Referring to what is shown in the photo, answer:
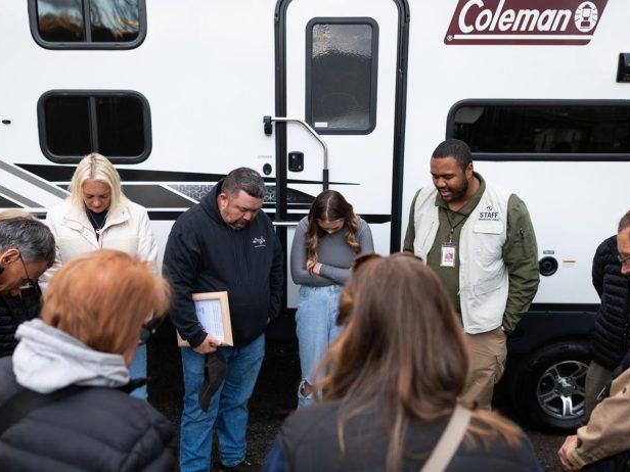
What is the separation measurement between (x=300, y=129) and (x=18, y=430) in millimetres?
2511

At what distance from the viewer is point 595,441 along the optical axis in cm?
206

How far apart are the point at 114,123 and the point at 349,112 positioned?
54.5 inches

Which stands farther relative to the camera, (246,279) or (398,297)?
(246,279)

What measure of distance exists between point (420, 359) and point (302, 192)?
7.86ft

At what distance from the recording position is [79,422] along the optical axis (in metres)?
1.35

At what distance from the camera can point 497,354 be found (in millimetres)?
3282

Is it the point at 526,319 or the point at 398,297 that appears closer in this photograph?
the point at 398,297

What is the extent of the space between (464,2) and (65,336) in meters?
2.93

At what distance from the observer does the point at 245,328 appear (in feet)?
10.3

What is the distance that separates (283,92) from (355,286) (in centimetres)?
231

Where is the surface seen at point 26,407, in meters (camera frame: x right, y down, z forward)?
(-0.67, 0.39, 1.37)

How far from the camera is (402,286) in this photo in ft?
4.39

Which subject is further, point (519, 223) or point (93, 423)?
point (519, 223)

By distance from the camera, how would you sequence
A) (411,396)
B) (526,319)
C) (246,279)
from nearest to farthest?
(411,396) < (246,279) < (526,319)

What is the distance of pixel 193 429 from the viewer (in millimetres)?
3211

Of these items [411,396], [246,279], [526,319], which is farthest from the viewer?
[526,319]

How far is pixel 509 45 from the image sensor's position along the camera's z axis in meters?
3.47

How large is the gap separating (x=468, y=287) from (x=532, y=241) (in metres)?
0.40

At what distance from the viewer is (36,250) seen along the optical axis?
7.52 feet

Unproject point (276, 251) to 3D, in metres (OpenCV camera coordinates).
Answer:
(-0.21, 0.09, 3.28)

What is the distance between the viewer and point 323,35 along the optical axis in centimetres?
347

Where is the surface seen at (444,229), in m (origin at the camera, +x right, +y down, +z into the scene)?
(0.69, -0.04, 3.23)
